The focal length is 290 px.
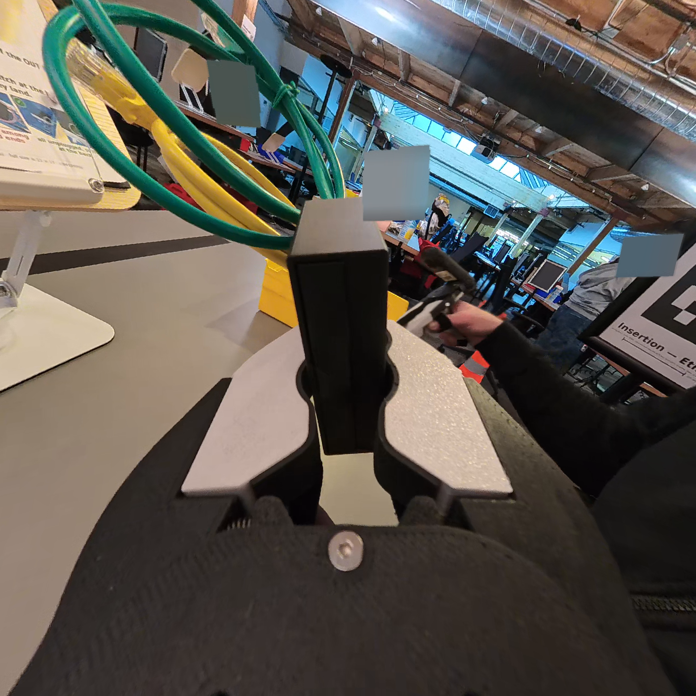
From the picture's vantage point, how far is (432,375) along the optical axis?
0.094 m

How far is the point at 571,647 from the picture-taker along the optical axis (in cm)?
3.9

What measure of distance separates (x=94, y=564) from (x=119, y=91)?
0.498 feet

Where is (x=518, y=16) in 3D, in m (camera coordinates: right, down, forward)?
(1.577, -3.071, 2.705)

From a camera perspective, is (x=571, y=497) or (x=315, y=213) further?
(x=315, y=213)

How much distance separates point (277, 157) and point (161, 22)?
14.261 feet

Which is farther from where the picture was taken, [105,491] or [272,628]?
[105,491]

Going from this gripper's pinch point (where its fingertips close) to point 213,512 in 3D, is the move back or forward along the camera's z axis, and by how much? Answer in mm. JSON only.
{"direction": "back", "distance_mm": 85}

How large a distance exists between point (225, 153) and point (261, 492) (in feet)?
0.479

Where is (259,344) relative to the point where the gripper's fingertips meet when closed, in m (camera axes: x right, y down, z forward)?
(-0.148, 0.005, 0.343)

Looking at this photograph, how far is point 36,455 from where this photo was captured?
23.8 centimetres

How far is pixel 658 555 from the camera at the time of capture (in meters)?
0.214

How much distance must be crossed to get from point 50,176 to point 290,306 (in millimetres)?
339

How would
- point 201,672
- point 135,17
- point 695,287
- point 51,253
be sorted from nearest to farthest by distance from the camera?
point 201,672 < point 135,17 < point 51,253 < point 695,287

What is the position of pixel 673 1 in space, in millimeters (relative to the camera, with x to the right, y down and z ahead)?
(2897, -3085, 2600)

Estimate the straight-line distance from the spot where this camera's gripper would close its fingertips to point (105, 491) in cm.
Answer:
25.5

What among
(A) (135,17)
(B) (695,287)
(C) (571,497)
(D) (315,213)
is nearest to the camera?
(C) (571,497)

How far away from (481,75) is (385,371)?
15.623ft

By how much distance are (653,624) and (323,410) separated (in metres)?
0.263

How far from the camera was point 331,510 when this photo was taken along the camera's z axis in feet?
1.009

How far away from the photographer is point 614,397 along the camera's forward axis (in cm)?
61.4

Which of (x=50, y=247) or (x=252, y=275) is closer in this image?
(x=50, y=247)

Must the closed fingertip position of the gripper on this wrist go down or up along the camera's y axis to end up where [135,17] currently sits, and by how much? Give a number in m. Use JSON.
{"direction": "up", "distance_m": 0.122}

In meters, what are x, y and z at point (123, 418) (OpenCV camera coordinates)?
(-0.224, 0.071, 0.292)

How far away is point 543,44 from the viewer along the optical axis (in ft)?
9.091

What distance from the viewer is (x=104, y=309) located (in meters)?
0.403

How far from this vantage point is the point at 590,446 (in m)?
0.420
